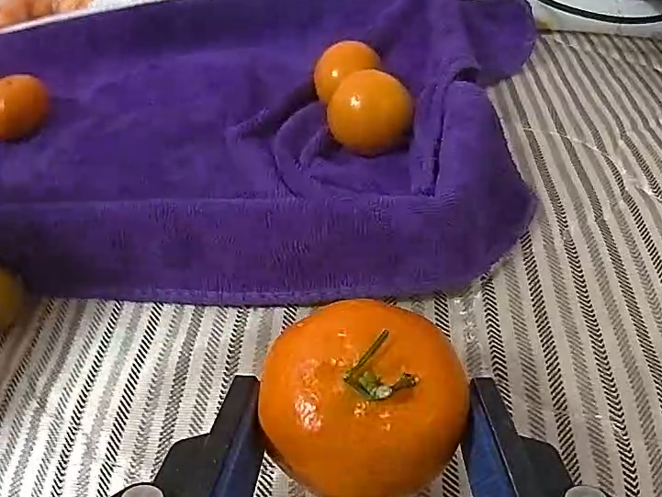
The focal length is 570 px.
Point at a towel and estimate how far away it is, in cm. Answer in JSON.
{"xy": [181, 172], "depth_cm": 23.2}
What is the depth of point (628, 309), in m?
0.169
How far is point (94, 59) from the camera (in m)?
0.328
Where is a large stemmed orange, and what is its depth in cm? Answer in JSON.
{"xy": [364, 391], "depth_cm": 9.7}
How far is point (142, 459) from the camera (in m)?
0.143
